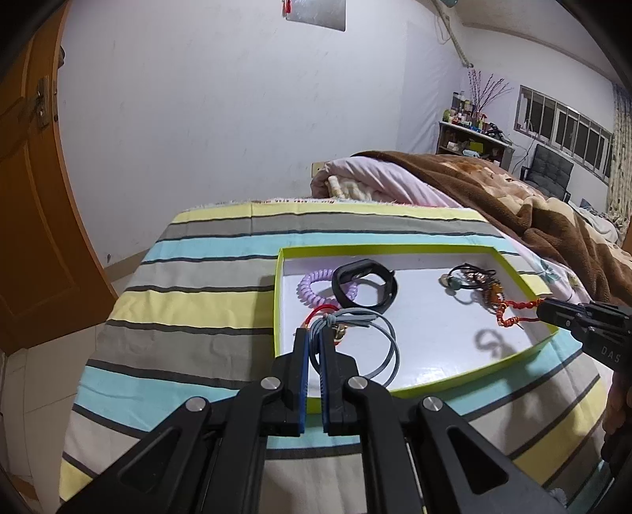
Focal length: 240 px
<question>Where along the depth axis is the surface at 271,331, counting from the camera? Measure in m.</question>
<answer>approximately 0.197 metres</answer>
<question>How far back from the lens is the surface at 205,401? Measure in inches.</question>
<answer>approximately 2.7 inches</answer>
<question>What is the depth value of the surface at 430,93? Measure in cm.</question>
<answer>approximately 150.9 centimetres</answer>
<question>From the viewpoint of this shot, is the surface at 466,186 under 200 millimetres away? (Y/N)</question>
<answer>N</answer>
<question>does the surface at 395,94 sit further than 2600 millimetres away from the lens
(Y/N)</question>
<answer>N</answer>
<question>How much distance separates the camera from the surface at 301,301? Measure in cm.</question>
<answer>approximately 22.2 centimetres</answer>
